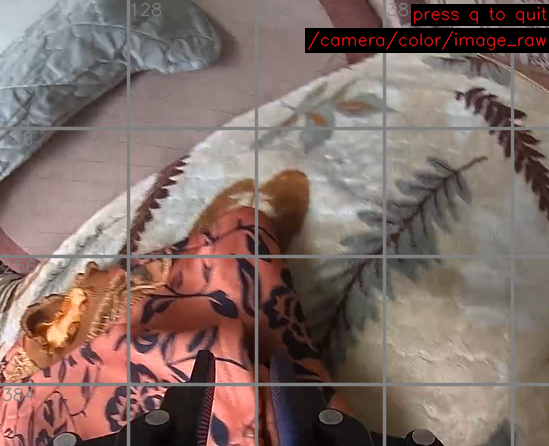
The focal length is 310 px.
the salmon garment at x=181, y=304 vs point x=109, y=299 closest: the salmon garment at x=181, y=304
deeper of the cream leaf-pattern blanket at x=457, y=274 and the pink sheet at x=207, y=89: the pink sheet
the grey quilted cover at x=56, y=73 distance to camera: 0.269 m
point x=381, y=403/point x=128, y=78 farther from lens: point x=128, y=78
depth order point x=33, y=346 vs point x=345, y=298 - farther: point x=33, y=346
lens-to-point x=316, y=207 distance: 0.237 m
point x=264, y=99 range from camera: 0.415 m
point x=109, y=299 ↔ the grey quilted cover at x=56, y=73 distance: 0.279 m
